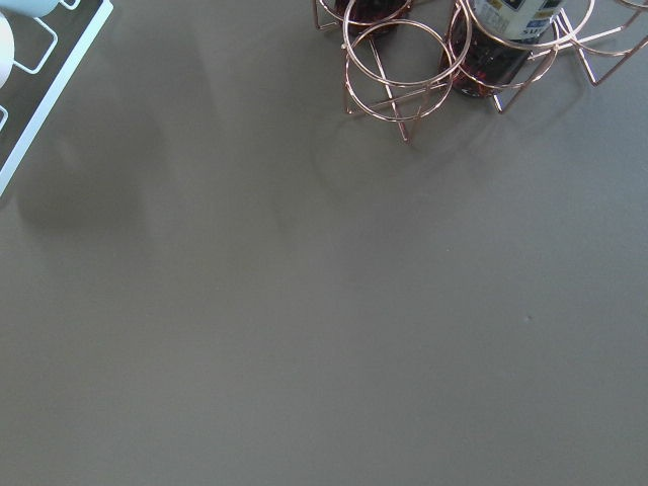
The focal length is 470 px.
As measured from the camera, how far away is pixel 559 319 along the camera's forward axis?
1.326 ft

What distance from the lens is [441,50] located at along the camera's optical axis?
0.442 meters

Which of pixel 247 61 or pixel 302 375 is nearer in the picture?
pixel 302 375

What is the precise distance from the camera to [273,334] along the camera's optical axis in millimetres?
416

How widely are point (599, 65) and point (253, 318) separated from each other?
394mm

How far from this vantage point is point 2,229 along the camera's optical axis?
1.457 ft

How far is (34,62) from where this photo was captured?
45.8 centimetres

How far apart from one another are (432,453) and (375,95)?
0.321 meters

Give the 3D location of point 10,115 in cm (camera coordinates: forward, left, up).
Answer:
(45.2, 30.3, 12.5)

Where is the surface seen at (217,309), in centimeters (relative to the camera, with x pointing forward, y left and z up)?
(42.2, 9.6, -5.7)

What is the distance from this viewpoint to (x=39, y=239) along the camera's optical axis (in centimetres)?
44.0

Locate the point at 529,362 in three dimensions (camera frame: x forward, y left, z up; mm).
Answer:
(400, -174, -100)

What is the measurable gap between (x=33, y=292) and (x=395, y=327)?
0.332m

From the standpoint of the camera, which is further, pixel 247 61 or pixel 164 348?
pixel 247 61

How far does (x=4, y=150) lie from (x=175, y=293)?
0.218 meters

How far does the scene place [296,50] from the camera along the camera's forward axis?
17.84 inches

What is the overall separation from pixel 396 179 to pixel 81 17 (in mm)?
351

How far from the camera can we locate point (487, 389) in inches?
15.73

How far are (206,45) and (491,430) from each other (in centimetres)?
43.9

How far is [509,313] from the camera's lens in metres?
0.407

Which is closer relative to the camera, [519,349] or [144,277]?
[519,349]
